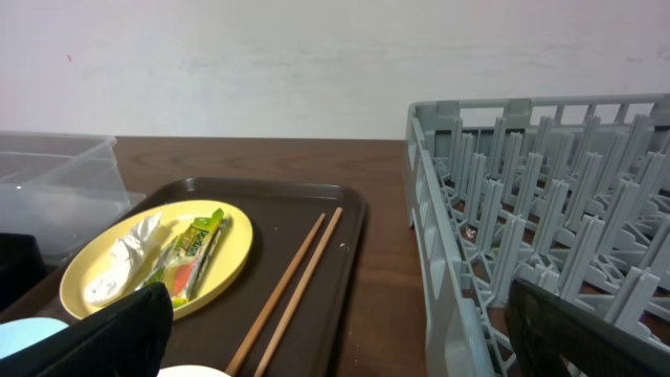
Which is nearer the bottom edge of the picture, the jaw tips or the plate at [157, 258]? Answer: The jaw tips.
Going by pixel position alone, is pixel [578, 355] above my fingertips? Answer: No.
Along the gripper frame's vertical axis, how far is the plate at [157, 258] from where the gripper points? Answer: 6 in down.
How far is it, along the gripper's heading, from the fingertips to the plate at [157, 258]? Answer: 9 in.
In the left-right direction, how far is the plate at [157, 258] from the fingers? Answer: 7 in to the left.
